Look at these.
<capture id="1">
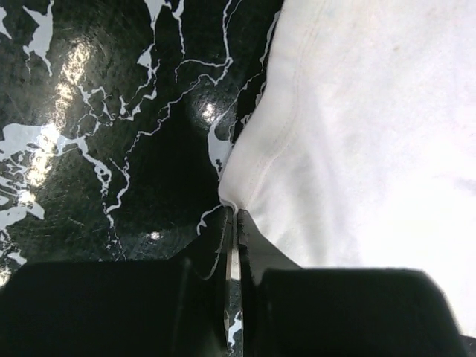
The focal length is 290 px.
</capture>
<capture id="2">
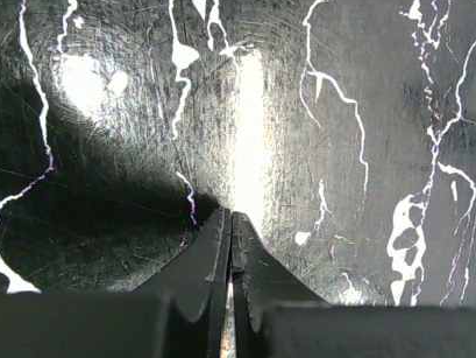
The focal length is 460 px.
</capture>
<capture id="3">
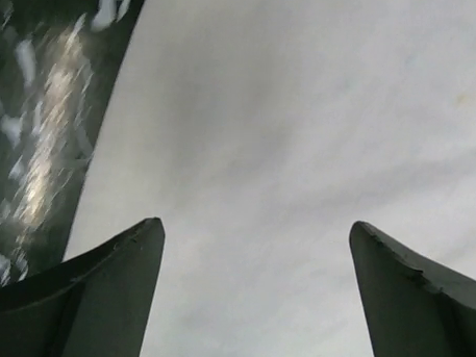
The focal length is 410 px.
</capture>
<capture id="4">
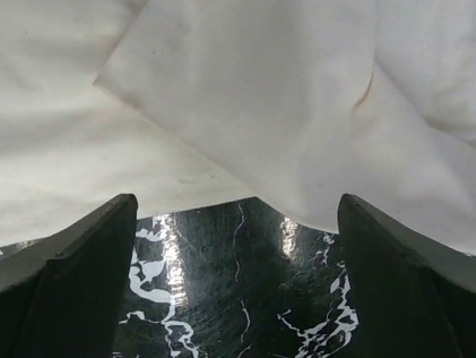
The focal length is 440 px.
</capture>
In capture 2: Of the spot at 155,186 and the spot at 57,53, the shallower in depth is the spot at 57,53.
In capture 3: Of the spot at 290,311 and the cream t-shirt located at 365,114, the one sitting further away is the spot at 290,311.
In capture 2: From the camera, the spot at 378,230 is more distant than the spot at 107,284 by 5.7 centimeters.
